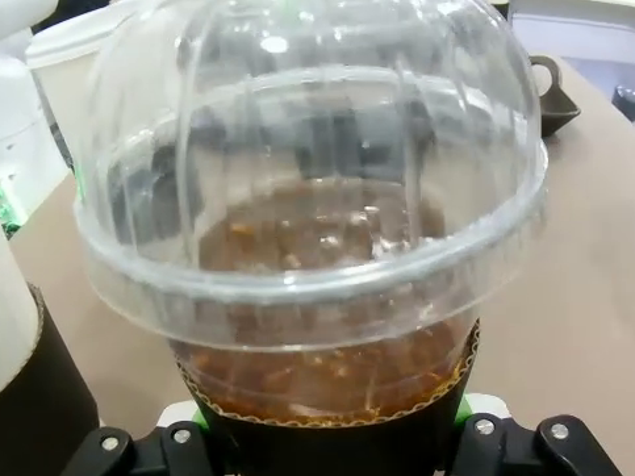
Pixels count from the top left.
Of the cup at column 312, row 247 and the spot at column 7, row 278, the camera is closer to the cup at column 312, row 247.
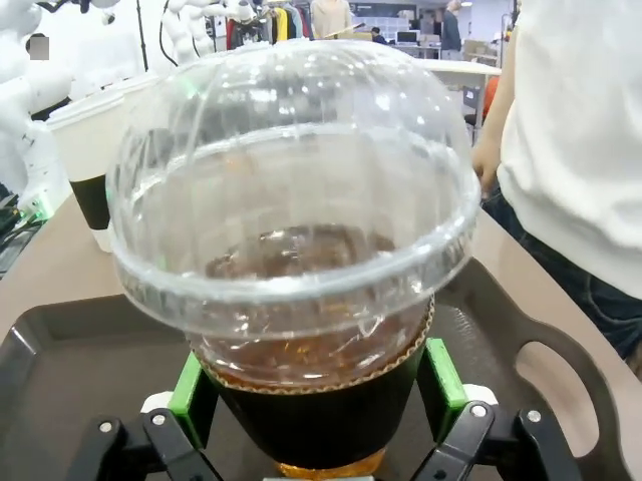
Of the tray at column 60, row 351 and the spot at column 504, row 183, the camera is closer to the tray at column 60, row 351.
